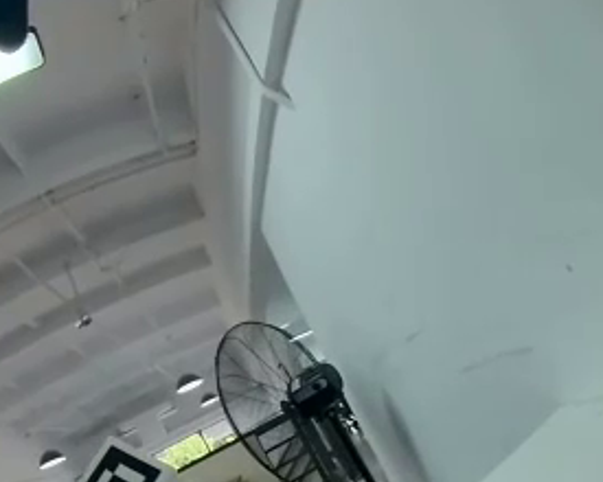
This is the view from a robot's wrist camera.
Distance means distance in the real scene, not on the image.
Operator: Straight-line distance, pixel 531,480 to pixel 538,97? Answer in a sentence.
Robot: They're about 0.595 meters apart.
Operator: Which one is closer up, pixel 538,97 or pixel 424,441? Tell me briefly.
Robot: Pixel 538,97, I think.
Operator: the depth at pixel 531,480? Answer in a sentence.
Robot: It's about 0.297 meters away.
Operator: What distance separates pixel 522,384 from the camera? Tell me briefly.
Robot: Somewhere near 0.555 meters.
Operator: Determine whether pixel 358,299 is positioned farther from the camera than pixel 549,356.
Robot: Yes
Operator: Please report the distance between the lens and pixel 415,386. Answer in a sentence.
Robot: It's 0.982 meters away.
